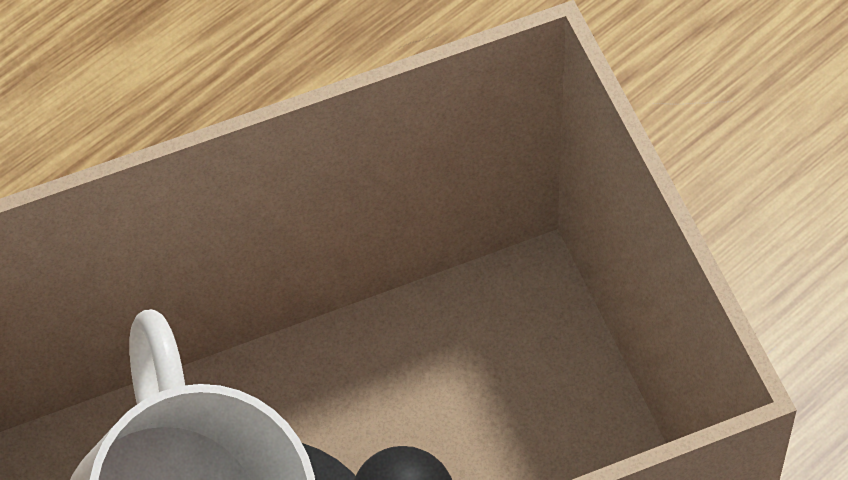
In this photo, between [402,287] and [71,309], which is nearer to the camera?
[71,309]

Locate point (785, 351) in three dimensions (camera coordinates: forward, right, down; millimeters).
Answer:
(1042, 163, 50)

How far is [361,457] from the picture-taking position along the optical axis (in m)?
1.018

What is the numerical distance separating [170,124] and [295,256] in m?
0.144

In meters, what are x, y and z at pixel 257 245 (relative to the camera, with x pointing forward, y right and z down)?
(0.984, -0.071, 0.002)

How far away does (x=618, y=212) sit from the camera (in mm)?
959

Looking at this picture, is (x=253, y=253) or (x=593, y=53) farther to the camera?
(x=253, y=253)

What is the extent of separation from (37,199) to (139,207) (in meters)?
0.048

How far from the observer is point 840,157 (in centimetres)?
109.4

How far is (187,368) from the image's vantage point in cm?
104.3

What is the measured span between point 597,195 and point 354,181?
0.103 m

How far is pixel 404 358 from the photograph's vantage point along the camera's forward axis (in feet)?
3.421

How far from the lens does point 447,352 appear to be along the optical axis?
3.424 ft

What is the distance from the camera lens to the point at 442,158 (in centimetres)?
98.4

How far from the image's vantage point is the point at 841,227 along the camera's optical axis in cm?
107.4

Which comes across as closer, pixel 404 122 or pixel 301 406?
pixel 404 122

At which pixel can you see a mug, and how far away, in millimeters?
(190, 425), 930 millimeters

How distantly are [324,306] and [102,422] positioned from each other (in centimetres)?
11.2
